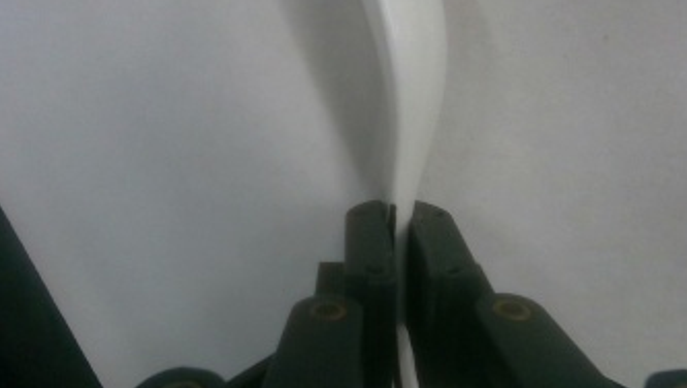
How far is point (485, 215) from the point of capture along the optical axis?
114 mm

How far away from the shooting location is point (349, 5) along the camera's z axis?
11.1 cm

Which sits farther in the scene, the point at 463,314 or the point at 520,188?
the point at 520,188

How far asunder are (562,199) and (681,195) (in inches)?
1.24

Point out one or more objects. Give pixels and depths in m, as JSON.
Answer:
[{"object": "glossy white plastic spoon", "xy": [409, 91], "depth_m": 0.089}]

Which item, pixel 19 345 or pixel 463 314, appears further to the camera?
pixel 19 345

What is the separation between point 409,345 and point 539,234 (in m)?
0.05

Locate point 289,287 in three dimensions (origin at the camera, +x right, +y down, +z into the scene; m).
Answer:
(-0.014, 0.024, 0.116)

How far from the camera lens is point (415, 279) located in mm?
82

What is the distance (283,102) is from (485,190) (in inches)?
2.19

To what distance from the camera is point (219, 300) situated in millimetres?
116

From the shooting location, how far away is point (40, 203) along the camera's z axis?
11.4 cm

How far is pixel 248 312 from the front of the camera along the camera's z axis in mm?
116

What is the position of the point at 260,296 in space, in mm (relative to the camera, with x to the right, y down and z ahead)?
(-21, 26, 116)

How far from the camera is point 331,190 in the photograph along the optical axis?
0.374ft

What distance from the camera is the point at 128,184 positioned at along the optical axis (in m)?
0.11

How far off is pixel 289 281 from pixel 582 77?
9.0cm
